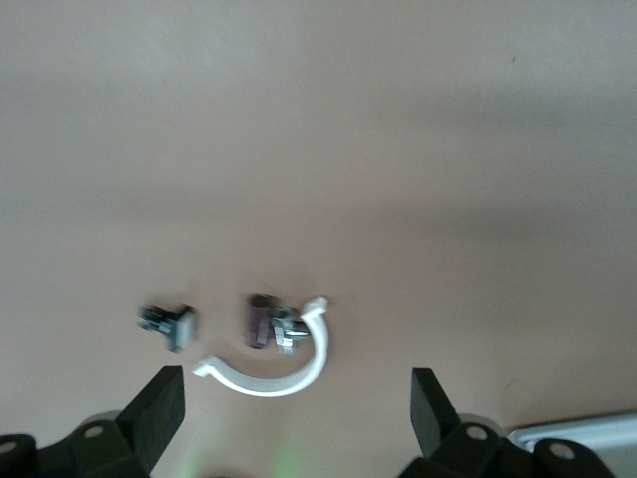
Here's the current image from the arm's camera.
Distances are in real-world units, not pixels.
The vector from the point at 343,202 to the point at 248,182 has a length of 0.102 m.
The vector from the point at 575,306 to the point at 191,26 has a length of 0.498 m.
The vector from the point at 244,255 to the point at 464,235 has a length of 0.244 m.
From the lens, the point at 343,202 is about 0.407 m away.
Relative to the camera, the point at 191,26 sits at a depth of 0.347 m.
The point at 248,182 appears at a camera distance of 0.405 m.
